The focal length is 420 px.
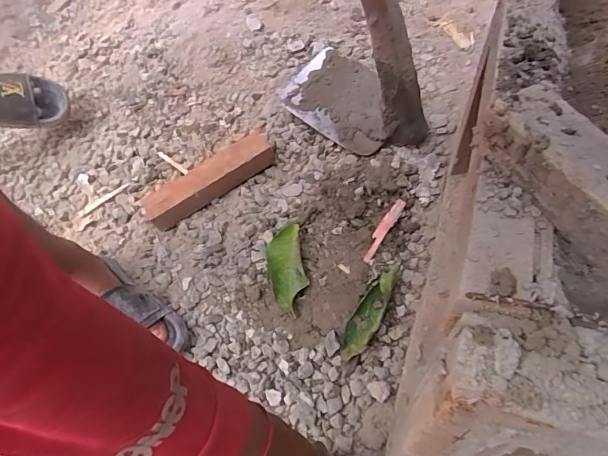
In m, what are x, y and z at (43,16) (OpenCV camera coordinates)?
(-0.830, -0.677, 1.430)

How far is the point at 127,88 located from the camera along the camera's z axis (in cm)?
94.2

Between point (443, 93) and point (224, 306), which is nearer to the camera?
point (224, 306)

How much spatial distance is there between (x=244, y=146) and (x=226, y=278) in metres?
0.237

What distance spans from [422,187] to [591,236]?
0.442 meters

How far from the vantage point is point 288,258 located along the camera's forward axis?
620 mm

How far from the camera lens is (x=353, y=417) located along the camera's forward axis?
529 millimetres

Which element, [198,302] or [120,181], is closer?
[198,302]

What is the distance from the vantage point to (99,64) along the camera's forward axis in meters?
1.001

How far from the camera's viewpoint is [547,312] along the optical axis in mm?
210

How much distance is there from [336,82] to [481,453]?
665mm

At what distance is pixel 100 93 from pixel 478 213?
93.9cm

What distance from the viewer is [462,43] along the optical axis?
32.66 inches

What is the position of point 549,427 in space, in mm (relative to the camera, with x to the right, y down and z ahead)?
(117, 95, 190)

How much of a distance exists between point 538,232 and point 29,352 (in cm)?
26.8

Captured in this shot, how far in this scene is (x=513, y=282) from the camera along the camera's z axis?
8.78 inches

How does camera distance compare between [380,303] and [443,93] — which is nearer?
[380,303]

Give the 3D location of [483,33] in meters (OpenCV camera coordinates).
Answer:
(0.364, -0.395, 0.826)

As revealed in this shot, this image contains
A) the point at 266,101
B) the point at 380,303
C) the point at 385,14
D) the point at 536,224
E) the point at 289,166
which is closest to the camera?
the point at 536,224

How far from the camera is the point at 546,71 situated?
318mm

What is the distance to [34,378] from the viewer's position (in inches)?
7.50

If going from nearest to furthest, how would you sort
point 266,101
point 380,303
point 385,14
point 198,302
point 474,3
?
1. point 385,14
2. point 380,303
3. point 198,302
4. point 266,101
5. point 474,3

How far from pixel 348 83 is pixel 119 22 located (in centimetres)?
62.4
